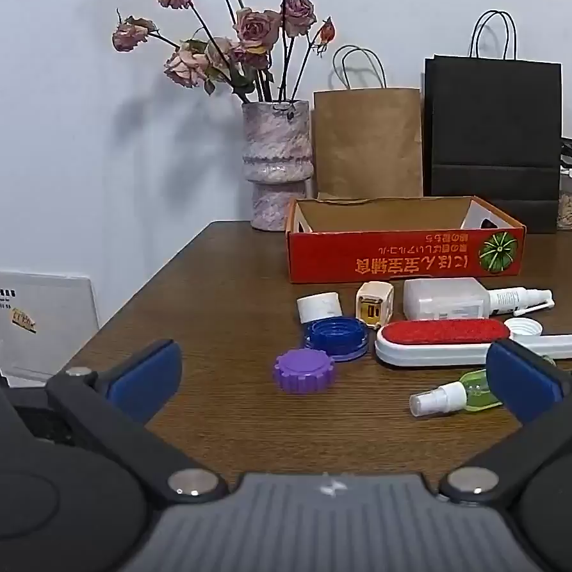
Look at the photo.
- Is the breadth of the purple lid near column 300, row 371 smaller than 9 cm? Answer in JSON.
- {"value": true}
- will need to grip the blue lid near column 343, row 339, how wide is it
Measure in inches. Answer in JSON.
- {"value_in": 2.3}
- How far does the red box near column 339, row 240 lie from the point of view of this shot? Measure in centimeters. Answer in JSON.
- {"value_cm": 61.2}
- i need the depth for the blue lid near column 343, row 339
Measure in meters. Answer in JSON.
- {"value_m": 0.435}
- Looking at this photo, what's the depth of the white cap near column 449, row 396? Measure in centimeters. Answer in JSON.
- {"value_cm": 33.9}
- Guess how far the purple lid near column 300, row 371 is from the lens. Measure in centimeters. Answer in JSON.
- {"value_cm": 38.9}
